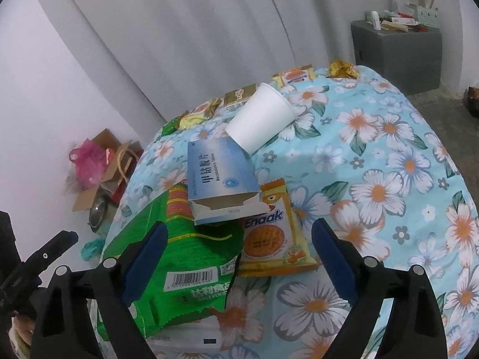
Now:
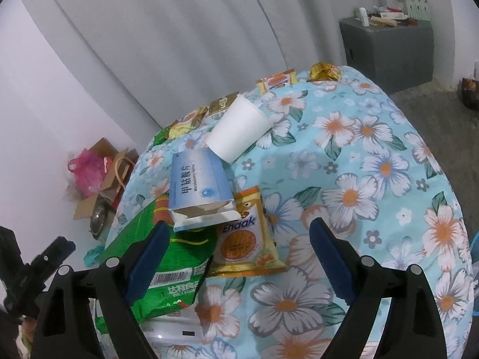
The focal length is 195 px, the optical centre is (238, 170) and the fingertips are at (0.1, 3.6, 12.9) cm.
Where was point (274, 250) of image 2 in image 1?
[305, 247]
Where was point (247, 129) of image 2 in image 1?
[270, 119]
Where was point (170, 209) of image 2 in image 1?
[191, 199]
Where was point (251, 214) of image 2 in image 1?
[277, 208]
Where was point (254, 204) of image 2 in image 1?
[280, 198]
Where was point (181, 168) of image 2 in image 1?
[199, 156]
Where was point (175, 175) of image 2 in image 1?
[192, 164]
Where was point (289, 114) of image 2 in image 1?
[312, 107]
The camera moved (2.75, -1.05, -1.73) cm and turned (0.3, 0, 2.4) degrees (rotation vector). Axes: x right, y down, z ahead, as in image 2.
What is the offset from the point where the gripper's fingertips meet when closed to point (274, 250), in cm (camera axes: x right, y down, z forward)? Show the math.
In image 1: (305, 247)
Lens distortion: too large to triangulate
Depth ~ 17.1 cm
Right of the camera ~ 3.4 cm
Down from the camera ~ 7.6 cm
Offset = (right, down, depth) - fingertips = (3.4, 7.6, 17.1) - (0.1, 3.6, 12.9) = (3.3, 4.0, 4.2) cm
Between the fingers? no
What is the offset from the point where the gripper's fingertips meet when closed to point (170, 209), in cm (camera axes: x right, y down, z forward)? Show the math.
In image 1: (191, 199)
Lens distortion: too large to triangulate
Depth ~ 19.2 cm
Right of the camera ~ -7.0 cm
Down from the camera ~ 4.0 cm
Offset = (right, down, depth) - fingertips = (-7.0, 4.0, 19.2) - (0.1, 3.6, 12.9) = (-7.1, 0.4, 6.3) cm
Between the fingers? no
